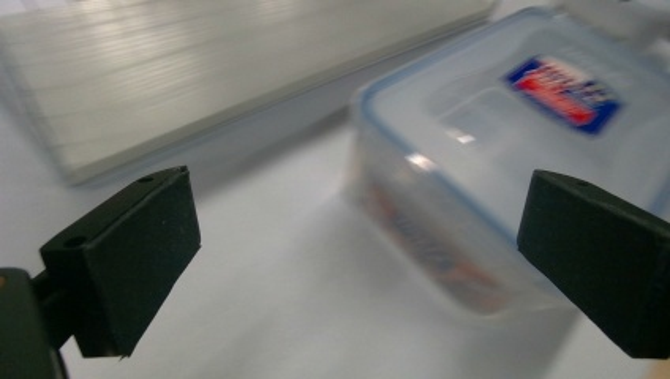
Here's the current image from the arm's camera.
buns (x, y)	Can't see any buns.
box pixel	506,158
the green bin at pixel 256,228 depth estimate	Not in view.
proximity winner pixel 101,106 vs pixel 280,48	Pixel 101,106.
